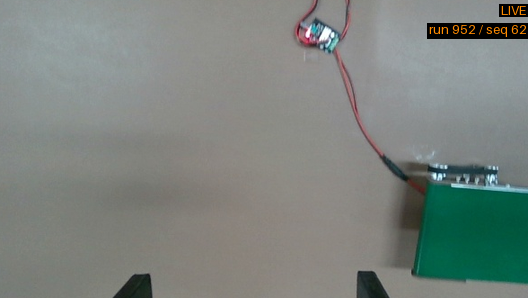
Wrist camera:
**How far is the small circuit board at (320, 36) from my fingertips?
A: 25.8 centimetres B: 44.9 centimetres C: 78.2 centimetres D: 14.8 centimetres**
B: 44.9 centimetres

